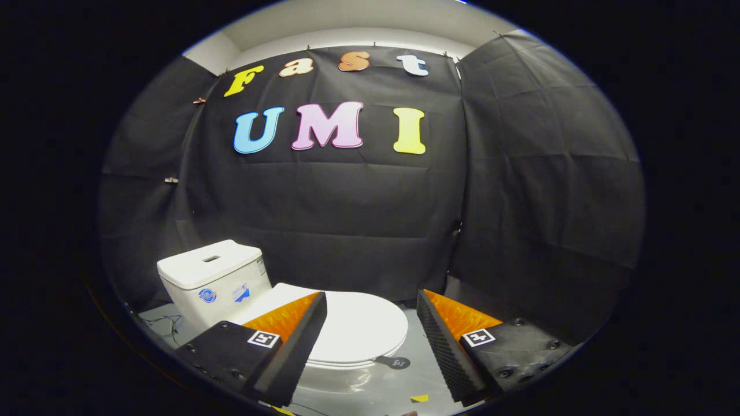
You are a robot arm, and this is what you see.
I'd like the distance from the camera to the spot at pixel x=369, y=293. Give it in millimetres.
Approximately 1030 millimeters.

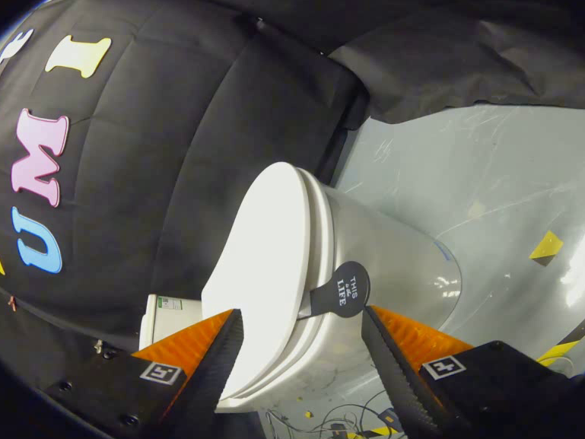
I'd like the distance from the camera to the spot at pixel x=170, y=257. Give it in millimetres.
Approximately 907 millimeters.

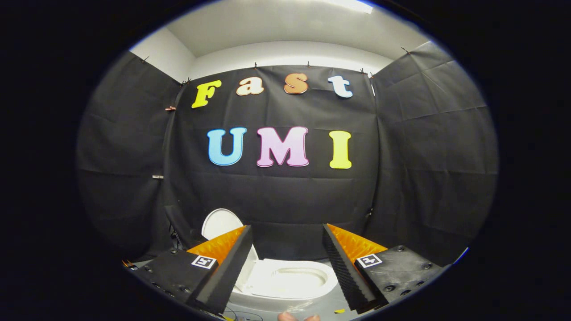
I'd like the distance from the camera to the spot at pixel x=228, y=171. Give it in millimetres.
Approximately 995 millimeters.

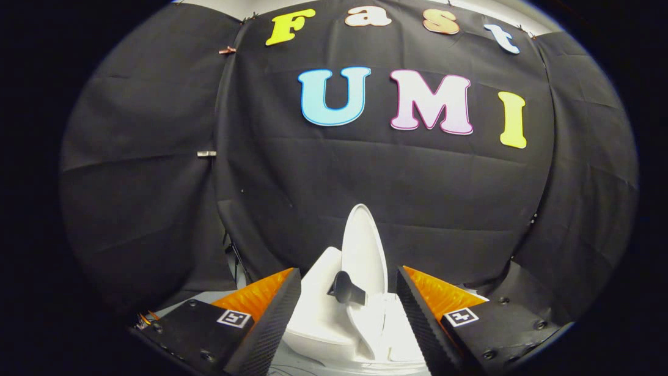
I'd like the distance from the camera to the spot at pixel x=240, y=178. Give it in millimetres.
Approximately 1049 millimeters.

